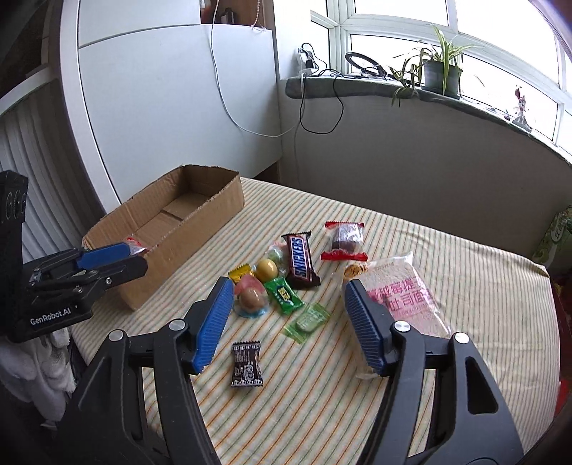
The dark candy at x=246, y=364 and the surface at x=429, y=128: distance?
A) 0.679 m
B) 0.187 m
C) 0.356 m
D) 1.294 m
A)

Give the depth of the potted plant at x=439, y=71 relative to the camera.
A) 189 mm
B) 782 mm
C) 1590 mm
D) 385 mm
D)

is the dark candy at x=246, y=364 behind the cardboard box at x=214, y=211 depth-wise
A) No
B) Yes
A)

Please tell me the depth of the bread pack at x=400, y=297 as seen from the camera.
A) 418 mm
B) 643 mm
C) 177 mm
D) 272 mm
C)

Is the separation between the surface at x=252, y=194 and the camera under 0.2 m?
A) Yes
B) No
B)

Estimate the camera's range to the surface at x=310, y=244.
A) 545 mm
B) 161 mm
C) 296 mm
C)

